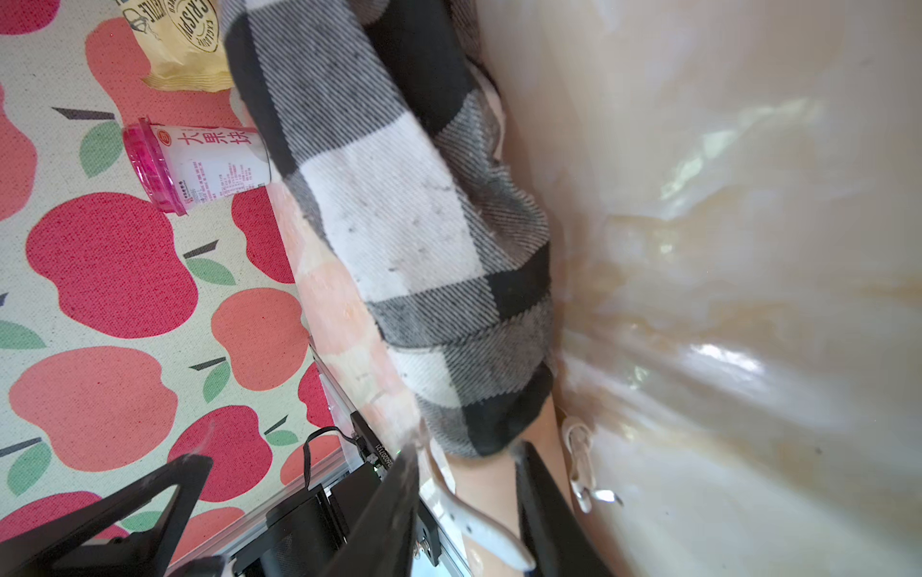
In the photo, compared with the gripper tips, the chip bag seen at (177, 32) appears higher.
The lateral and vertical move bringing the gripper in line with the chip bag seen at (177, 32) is 24 cm to the left and 14 cm up.
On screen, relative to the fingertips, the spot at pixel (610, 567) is lower.
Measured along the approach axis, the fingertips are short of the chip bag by 27 cm.
